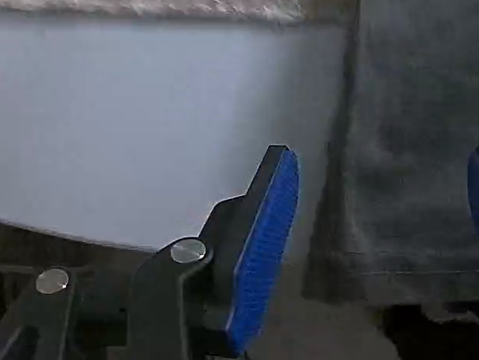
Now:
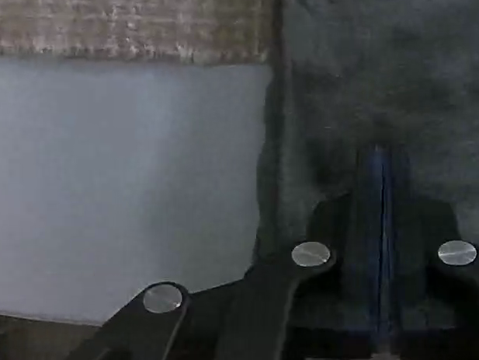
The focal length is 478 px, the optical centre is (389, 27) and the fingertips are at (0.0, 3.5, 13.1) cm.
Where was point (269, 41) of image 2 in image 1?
[349, 4]
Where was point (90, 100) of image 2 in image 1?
[182, 55]
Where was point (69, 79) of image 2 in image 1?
[164, 36]
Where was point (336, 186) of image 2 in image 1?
[403, 145]
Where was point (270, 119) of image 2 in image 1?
[344, 78]
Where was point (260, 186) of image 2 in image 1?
[335, 138]
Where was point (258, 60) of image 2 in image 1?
[339, 21]
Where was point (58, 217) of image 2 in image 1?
[147, 160]
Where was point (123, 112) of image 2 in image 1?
[212, 66]
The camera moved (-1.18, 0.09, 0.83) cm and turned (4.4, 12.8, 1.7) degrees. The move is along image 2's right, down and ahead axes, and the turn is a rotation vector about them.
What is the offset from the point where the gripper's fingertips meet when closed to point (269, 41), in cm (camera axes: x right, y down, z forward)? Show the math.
Same point in image 1: (349, 4)
Lens distortion: too large to triangulate
Depth ≈ 15.9 cm
Right of the camera = (x - centre x) × depth / focal length = (269 - 389) × 15.9 / 478 = -4.0 cm
Down from the camera = (y - centre y) × depth / focal length = (41 - 27) × 15.9 / 478 = 0.5 cm
Offset = (right, down, depth) - fingertips = (-4.0, 0.5, 15.9) - (0.0, 3.5, 13.1) = (-4.0, -3.0, 2.8) cm
Between the fingers? no
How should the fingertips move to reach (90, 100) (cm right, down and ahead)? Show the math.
Same point in image 1: (182, 55)
Lens distortion: too large to triangulate
Depth ≈ 12.9 cm
Right of the camera ≈ -9.5 cm
Down from the camera ≈ 2.3 cm
Offset = (right, down, depth) - fingertips = (-9.5, 2.3, 12.9) - (0.0, 3.5, 13.1) = (-9.5, -1.2, -0.2) cm
Between the fingers? no
